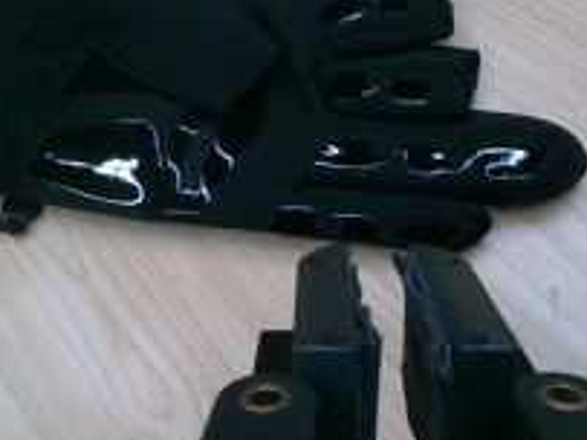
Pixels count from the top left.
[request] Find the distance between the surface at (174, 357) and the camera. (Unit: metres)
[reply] 0.188 m or so.
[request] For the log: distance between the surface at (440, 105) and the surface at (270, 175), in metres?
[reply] It's about 0.058 m.
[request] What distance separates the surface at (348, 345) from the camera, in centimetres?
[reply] 7.6 cm, roughly.
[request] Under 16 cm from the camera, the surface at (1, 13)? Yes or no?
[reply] No
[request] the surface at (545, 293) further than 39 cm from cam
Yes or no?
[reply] No
